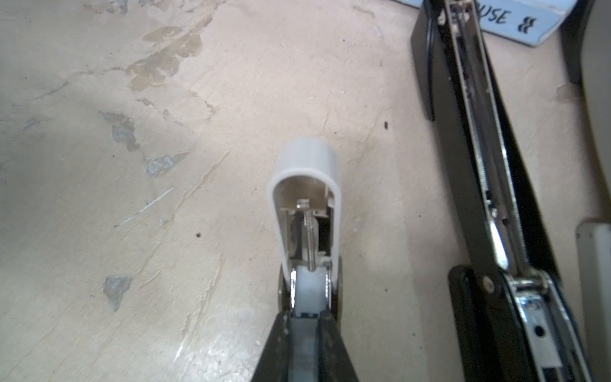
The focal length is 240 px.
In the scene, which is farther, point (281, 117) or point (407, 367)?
point (281, 117)

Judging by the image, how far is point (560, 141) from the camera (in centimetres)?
12.8

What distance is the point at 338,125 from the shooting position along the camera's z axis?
143 mm

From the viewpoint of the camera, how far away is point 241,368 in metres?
0.117

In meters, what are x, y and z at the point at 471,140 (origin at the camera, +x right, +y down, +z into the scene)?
(0.073, -0.021, 0.106)

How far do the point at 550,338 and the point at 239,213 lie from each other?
14.0 cm

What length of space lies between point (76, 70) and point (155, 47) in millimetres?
61

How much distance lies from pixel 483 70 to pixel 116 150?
0.692 ft

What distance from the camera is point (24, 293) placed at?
0.447 feet

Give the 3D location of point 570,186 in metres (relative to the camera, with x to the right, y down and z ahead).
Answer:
(0.135, -0.002, 0.123)

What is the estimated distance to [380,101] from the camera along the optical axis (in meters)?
0.145

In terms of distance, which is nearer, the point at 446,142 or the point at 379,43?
the point at 446,142

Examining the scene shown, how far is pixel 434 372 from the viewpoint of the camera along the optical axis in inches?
4.28

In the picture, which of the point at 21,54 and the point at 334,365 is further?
the point at 21,54

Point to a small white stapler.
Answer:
[308, 174]

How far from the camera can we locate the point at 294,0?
6.71 inches

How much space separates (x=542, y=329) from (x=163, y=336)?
0.542ft

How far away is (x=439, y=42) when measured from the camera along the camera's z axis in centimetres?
12.1
